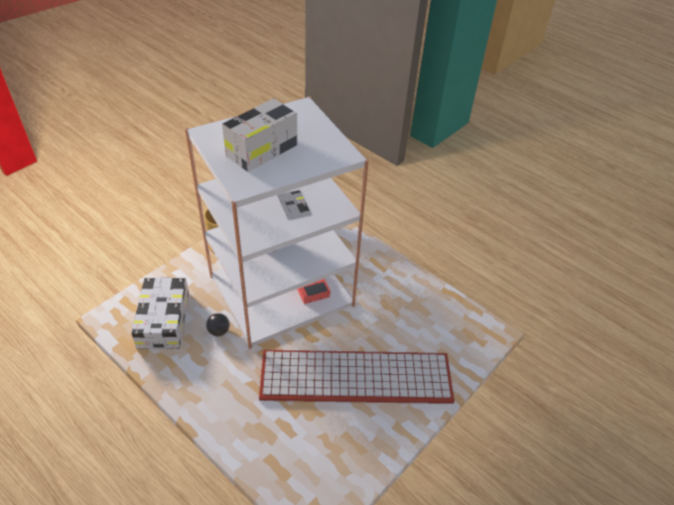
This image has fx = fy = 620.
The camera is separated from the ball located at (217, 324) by 1.4 m.
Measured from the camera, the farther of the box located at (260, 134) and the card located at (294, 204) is the card.
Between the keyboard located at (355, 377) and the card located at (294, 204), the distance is 0.4 m.
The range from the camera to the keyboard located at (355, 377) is 1.4 m.
